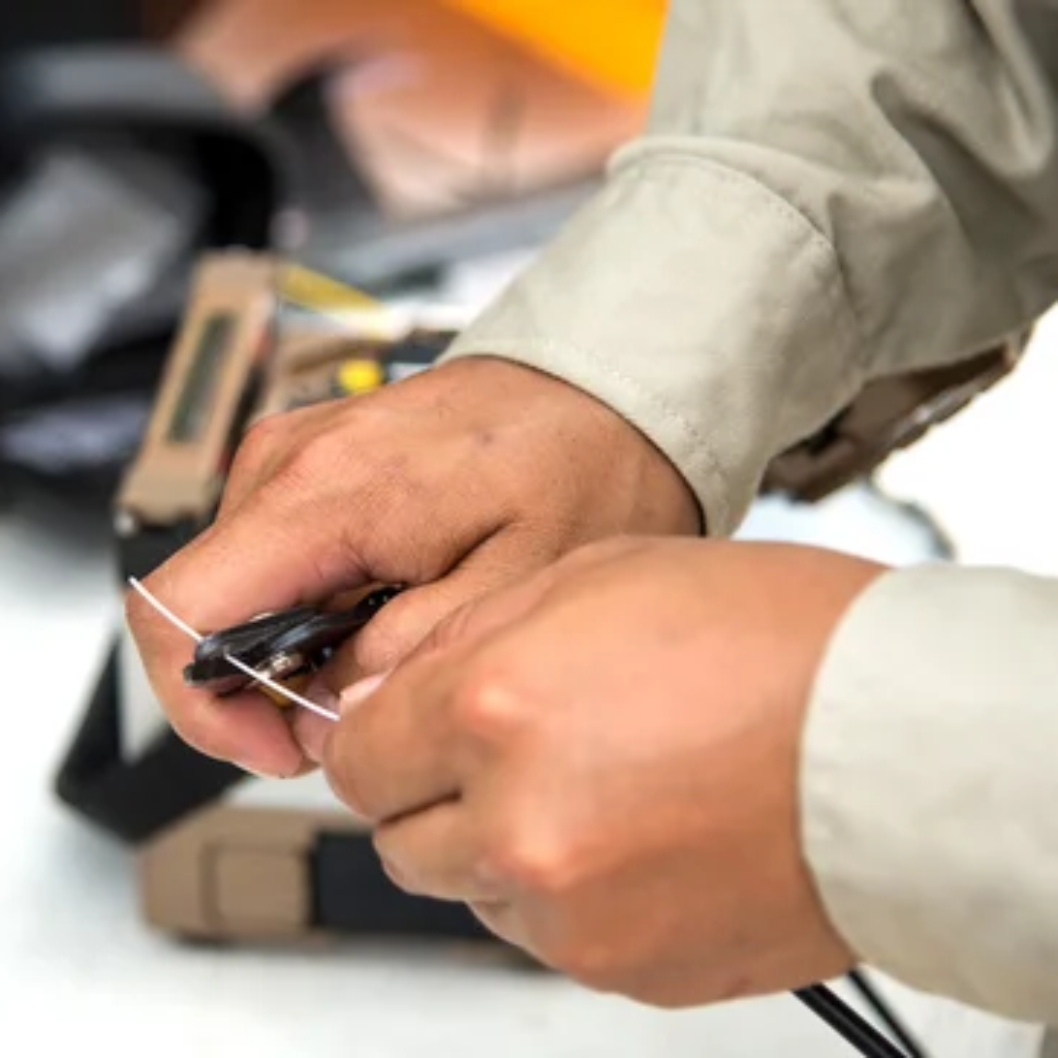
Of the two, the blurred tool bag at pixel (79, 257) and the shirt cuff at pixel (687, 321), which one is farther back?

The blurred tool bag

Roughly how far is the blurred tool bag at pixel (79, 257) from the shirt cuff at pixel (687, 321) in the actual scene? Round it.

Roughly 39 centimeters

